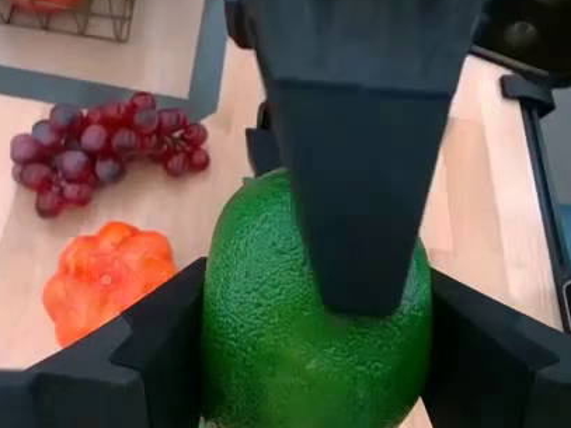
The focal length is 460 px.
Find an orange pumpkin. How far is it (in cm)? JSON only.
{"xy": [114, 267], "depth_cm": 24.5}
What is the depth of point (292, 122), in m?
0.069
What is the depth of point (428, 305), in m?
0.081
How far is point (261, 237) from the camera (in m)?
0.079
